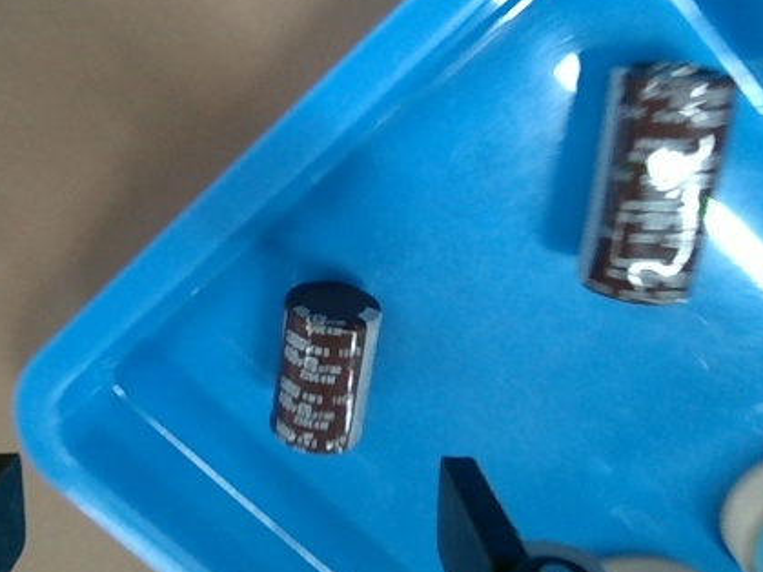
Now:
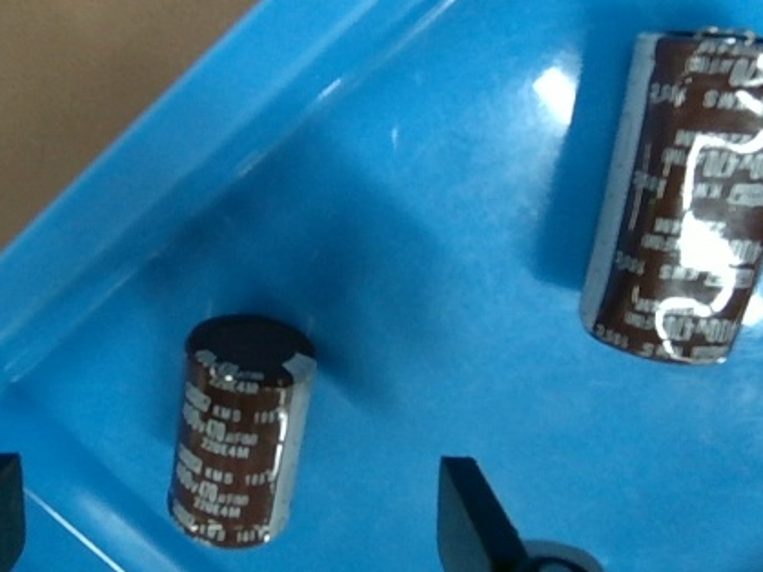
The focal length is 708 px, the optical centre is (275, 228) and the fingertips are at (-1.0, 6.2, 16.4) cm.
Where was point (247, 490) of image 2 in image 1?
[333, 408]
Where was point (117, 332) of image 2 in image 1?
[228, 298]
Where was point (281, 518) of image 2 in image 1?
[357, 431]
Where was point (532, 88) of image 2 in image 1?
[537, 106]
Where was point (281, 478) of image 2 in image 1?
[357, 400]
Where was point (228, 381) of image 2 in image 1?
[320, 327]
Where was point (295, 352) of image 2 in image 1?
[366, 306]
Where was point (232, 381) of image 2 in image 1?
[323, 327]
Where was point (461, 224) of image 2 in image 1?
[487, 208]
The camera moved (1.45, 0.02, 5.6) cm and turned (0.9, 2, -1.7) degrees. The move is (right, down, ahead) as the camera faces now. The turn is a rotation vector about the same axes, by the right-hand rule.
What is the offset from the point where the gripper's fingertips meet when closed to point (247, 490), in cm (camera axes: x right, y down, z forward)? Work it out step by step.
Match in image 1: (333, 408)
Lens distortion: small
Corrected for the turn = (333, 408) rotated by (-0.9, -2, 1.7) degrees = (303, 421)
Parallax in y = 421 - 490 = -69 px
Pixels from centre = 421 - 228 = 193 px
Depth = (focal length * move down - pixels from centre * move ahead) / parallax = (708 * 0.02 - 193 * 5.6) / (-69) = (14.16 - 1080.8) / (-69) = -1066.64 / (-69) = 15.5 cm
Right of the camera = (x - centre x) * depth / focal length = (247 - 275) * 15.5 / 708 = -0.6 cm
Down from the camera = (y - centre y) * depth / focal length = (490 - 228) * 15.5 / 708 = 5.7 cm
From the fingertips = (right, down, depth) - fingertips = (-0.6, 5.7, 15.5) - (-1.0, 6.2, 16.4) = (0.4, -0.5, -0.9) cm
If I closed now, would that point be between the fingertips? yes
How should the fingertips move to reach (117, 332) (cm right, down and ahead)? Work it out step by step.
Match in image 1: (228, 298)
Lens distortion: small
Corrected for the turn = (228, 298) rotated by (-0.9, -2, 1.7) degrees = (201, 308)
Parallax in x = 201 - 117 = 84 px
Pixels from centre = 201 - 275 = -74 px
Depth = (focal length * move right - pixels from centre * move ahead) / parallax = (708 * 1.45 - (-74) * 5.6) / 84 = (1026.6 - (-414.4)) / 84 = 1441 / 84 = 17.2 cm
Right of the camera = (x - centre x) * depth / focal length = (117 - 275) * 17.2 / 708 = -3.8 cm
Down from the camera = (y - centre y) * depth / focal length = (332 - 228) * 17.2 / 708 = 2.5 cm
From the fingertips = (right, down, depth) - fingertips = (-3.8, 2.5, 17.2) - (-1.0, 6.2, 16.4) = (-2.8, -3.7, 0.8) cm
If I closed now, would that point be between the fingertips? no
